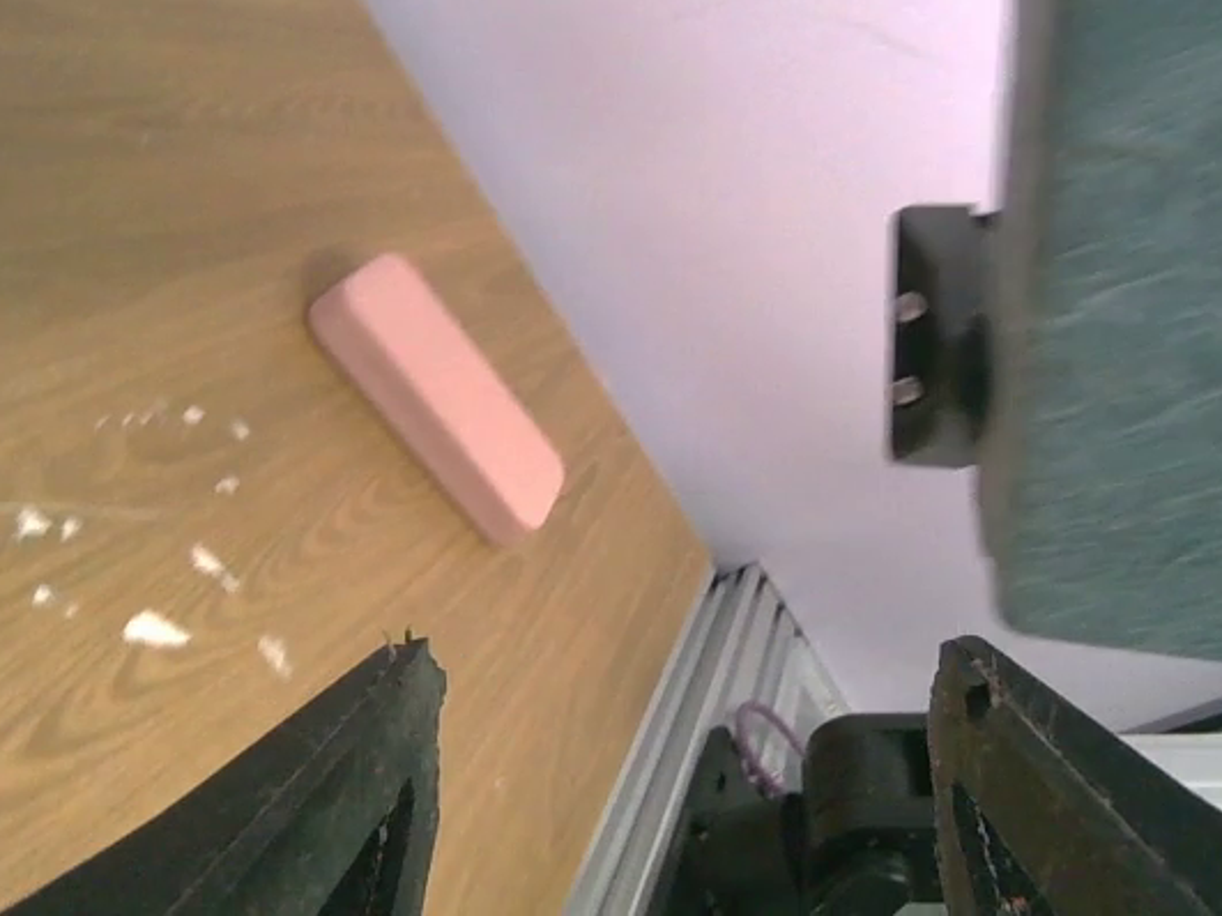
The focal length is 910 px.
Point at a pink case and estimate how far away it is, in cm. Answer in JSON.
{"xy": [383, 323], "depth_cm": 44.5}
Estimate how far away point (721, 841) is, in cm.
47.7
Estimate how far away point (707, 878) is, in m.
0.469
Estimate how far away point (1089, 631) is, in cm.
17.4
